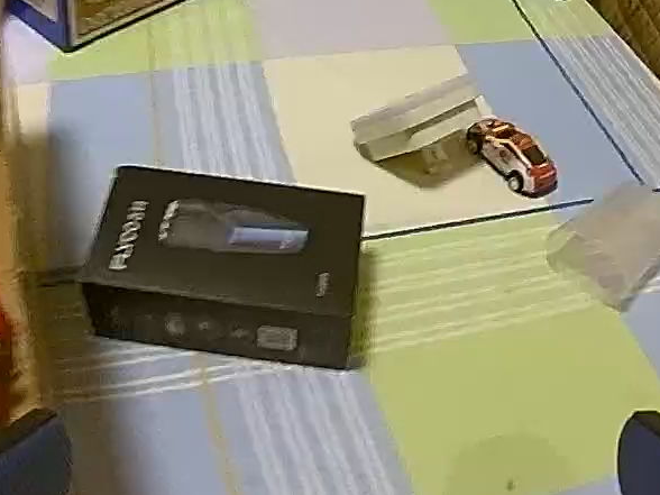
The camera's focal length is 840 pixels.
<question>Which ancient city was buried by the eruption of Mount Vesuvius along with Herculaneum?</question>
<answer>Pompeii</answer>
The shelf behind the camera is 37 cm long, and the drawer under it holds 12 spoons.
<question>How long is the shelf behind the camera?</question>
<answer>37 cm</answer>
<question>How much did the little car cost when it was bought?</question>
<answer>I can't tell its price from a photo.</answer>
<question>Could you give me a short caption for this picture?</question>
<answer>A tabletop with a patchwork of pastel colours holds a few small items.</answer>
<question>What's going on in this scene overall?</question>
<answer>A few objects are spread out on a surface covered with a checked and striped cloth in blue, green and cream. There's a dark box with a picture on its top, a little red and white toy car, and a couple of pale, translucent-looking items. Dark gripper tips show at the bottom corners.</answer>
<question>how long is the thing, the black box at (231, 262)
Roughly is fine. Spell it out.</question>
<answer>thirteen centimetres</answer>
